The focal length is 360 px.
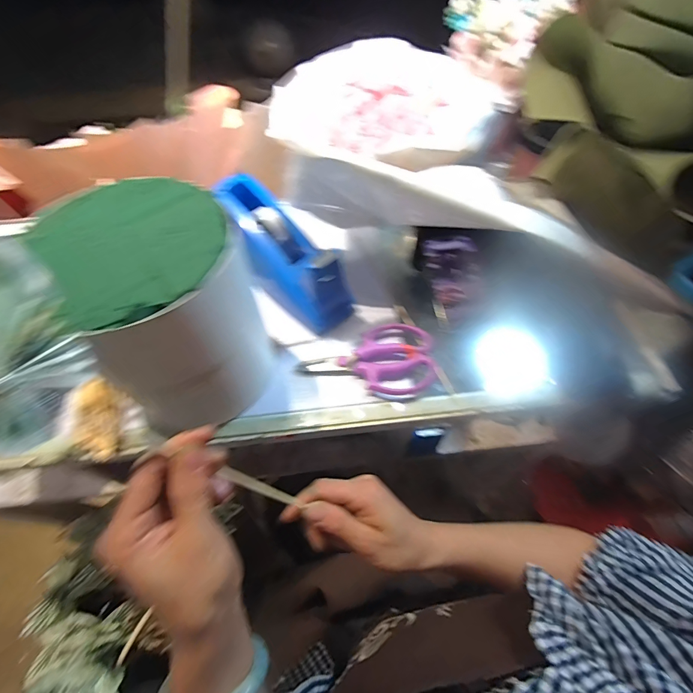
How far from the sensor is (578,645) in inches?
8.43

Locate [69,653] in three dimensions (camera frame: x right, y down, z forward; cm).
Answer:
(-45.8, 50.8, 59.7)

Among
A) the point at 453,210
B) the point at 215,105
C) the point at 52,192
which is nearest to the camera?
the point at 453,210

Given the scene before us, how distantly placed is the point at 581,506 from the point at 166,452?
3.706 ft

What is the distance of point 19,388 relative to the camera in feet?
0.517

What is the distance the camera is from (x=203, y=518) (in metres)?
0.210

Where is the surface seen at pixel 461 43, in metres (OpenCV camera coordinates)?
(0.368, -0.967, 1.152)

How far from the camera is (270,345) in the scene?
43.2cm

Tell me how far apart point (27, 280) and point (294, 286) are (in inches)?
11.66

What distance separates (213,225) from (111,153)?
637 millimetres

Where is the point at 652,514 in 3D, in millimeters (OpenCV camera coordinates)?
(742, 408, 876)

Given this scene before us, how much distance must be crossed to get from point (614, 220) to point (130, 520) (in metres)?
0.815

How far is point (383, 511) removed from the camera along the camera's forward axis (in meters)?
0.289

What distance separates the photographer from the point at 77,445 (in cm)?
36.9

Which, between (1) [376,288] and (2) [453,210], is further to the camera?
(1) [376,288]

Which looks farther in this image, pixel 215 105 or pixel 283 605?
pixel 215 105

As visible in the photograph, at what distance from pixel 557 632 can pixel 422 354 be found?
0.266 metres

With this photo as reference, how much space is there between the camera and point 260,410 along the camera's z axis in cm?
41.0

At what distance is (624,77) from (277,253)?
0.483 metres

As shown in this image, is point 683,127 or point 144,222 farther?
point 683,127

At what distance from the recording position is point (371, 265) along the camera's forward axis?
0.543 metres

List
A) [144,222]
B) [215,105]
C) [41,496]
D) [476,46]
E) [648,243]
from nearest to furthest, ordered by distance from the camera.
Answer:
[144,222], [41,496], [648,243], [215,105], [476,46]

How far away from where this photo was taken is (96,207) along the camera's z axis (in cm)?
29.6
